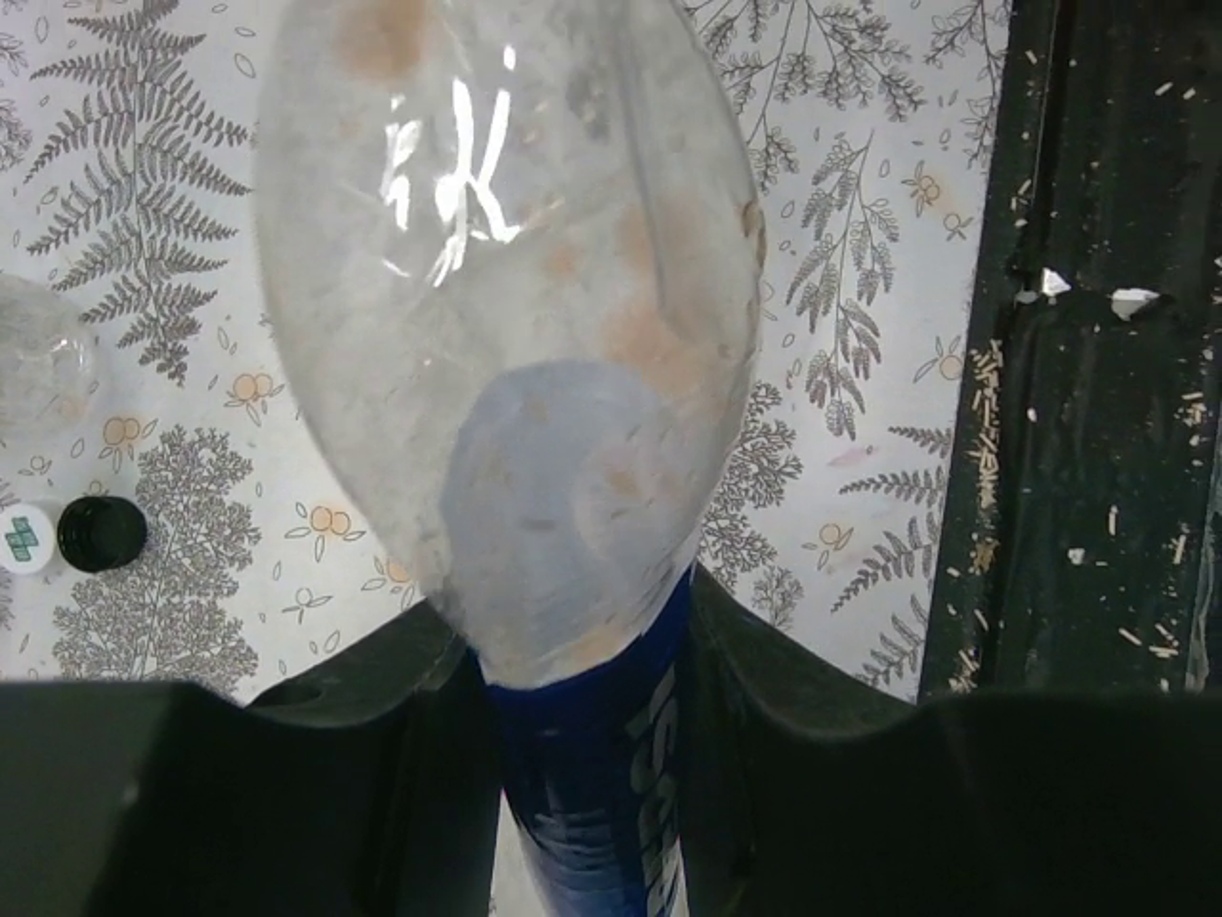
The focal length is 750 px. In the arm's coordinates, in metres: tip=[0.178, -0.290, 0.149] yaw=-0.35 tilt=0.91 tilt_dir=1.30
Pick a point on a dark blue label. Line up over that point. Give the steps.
Dark blue label: at (592, 791)
Going straight down, the gripper lands at: (589, 556)
Error right in the picture ≈ 0.007 m
Error up in the picture ≈ -0.025 m
Picture right, in the arm's axes = (cos(yaw), sin(yaw)) = (cos(-0.35), sin(-0.35)) = (0.939, -0.343)
Picture up, in the arm's axes = (-sin(yaw), cos(yaw)) = (0.343, 0.939)
Move = error right × picture right + error up × picture up = 0.007 × (0.939, -0.343) + (-0.025) × (0.343, 0.939) = (-0.002, -0.026) m
New position = tip + move = (0.178, -0.290) + (-0.002, -0.026) = (0.176, -0.316) m
Length of the move = √((-0.002)² + (-0.026)²) = 0.026 m
Already lined up (within 0.02 m)? 0.026 ≥ 0.02, so no
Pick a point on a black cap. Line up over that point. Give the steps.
Black cap: at (104, 530)
Going straight down, the gripper lands at: (589, 556)
Error right in the picture ≈ -0.213 m
Error up in the picture ≈ -0.003 m
Picture right, in the arm's axes = (cos(yaw), sin(yaw)) = (cos(-0.35), sin(-0.35)) = (0.939, -0.343)
Picture up, in the arm's axes = (-sin(yaw), cos(yaw)) = (0.343, 0.939)
Move = error right × picture right + error up × picture up = -0.213 × (0.939, -0.343) + (-0.003) × (0.343, 0.939) = (-0.201, 0.070) m
New position = tip + move = (0.178, -0.290) + (-0.201, 0.070) = (-0.023, -0.220) m
Length of the move = √((-0.201)² + 0.070²) = 0.213 m
Already lined up (within 0.02 m)? 0.213 ≥ 0.02, so no
